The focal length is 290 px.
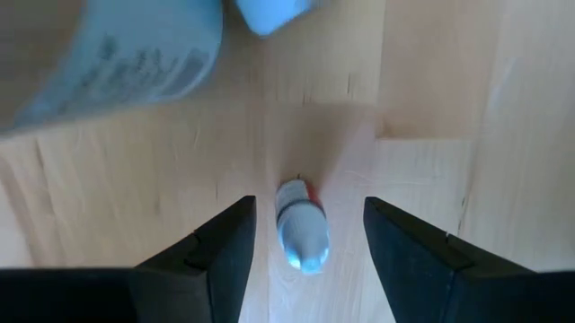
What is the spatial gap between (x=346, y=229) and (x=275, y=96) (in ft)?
0.227

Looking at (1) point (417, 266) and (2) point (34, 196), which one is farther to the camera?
(2) point (34, 196)

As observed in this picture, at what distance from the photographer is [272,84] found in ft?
0.387

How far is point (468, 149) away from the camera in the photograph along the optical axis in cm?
12.9

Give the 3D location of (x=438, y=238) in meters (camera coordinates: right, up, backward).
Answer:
(0.038, -0.020, -0.072)

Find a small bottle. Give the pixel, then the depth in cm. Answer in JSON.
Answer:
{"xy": [301, 225], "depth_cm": 9.9}

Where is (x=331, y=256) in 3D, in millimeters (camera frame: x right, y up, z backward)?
(22, -46, -140)

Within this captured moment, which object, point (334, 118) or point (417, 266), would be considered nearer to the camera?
point (417, 266)

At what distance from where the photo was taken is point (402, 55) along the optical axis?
0.117 meters

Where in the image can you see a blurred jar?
(126, 54)

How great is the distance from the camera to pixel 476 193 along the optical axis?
0.135 meters

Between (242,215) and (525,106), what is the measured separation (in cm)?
12.8

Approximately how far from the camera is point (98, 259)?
13.6 cm

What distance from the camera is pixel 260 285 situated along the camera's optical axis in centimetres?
14.4

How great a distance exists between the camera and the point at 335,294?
0.147 m

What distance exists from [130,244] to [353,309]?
0.114m

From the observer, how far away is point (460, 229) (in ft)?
0.458

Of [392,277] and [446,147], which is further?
[446,147]

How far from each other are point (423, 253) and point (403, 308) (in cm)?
2.1
